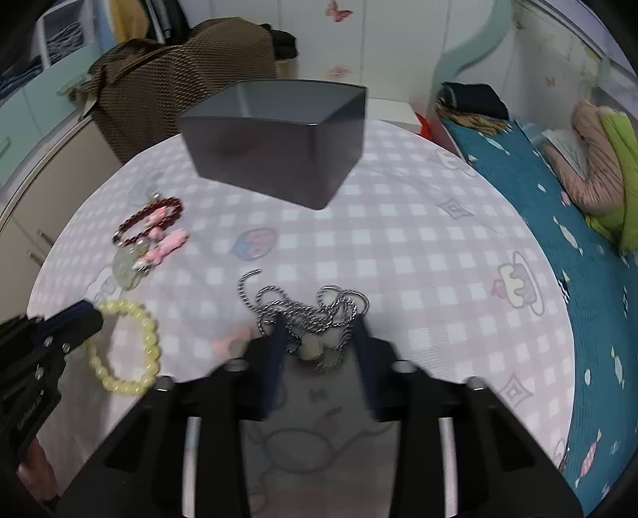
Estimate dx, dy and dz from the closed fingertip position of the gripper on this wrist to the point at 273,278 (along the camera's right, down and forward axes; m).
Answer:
(-0.028, -0.025, 0.018)

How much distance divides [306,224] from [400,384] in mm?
125

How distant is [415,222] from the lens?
167mm

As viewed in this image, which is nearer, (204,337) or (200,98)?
(204,337)

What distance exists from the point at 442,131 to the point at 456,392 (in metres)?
1.14

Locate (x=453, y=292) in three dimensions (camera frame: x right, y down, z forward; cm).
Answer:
(8.4, 2.0, 13.5)

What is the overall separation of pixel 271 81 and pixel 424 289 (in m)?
0.23

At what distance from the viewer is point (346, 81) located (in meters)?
1.01

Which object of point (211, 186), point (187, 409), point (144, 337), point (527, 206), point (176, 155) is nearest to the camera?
point (187, 409)

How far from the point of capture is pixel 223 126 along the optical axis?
14.7 centimetres

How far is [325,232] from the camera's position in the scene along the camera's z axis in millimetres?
166

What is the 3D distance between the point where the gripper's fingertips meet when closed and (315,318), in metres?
0.006

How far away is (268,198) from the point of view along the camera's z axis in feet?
0.61

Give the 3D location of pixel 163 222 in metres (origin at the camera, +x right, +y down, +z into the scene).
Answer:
(-0.129, -0.031, 0.175)

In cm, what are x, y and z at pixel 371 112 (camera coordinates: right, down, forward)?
(23.7, -65.4, 94.0)

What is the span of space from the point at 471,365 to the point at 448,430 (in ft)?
0.13

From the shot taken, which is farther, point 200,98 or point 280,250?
point 200,98

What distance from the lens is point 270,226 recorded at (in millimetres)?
171

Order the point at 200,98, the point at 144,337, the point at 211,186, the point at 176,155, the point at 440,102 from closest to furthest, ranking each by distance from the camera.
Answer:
the point at 144,337 → the point at 211,186 → the point at 176,155 → the point at 200,98 → the point at 440,102

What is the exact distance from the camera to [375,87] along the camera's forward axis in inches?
39.71

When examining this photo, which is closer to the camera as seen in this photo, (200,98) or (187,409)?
(187,409)

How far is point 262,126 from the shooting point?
13.4cm

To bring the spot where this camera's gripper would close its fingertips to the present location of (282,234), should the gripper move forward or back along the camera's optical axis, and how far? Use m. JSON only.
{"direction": "forward", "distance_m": 0.037}

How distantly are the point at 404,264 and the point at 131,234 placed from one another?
0.23 metres

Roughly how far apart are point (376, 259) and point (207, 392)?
12.1 cm

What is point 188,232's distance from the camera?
0.17 m

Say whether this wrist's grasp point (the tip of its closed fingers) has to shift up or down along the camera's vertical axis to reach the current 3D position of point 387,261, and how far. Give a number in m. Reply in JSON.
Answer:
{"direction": "up", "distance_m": 0.036}
